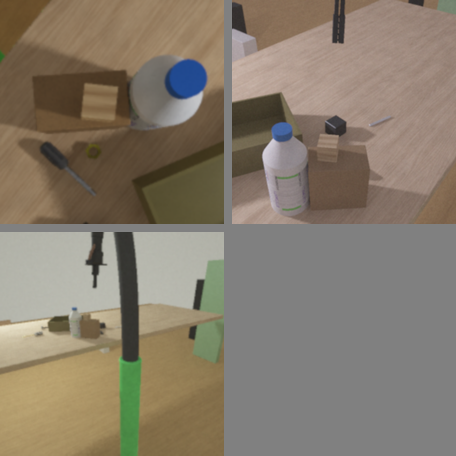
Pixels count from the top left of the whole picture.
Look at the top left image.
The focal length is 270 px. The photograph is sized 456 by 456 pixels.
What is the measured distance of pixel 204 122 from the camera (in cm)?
39.6

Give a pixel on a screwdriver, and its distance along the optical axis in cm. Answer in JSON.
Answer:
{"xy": [62, 163], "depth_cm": 34.8}

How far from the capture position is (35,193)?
0.357m

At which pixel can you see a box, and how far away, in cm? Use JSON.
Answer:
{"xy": [67, 102], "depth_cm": 27.7}

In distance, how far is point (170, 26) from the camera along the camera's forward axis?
1.328 feet

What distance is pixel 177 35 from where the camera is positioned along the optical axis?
405mm

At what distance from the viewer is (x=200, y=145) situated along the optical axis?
1.284 ft

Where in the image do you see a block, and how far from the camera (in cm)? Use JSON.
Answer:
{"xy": [99, 103], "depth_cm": 25.0}

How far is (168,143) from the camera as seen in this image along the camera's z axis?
38.6cm

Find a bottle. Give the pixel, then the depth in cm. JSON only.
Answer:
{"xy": [158, 91], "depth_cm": 24.6}

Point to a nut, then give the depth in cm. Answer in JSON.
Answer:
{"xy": [95, 156], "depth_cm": 36.2}

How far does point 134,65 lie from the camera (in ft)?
1.289

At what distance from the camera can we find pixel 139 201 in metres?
0.372
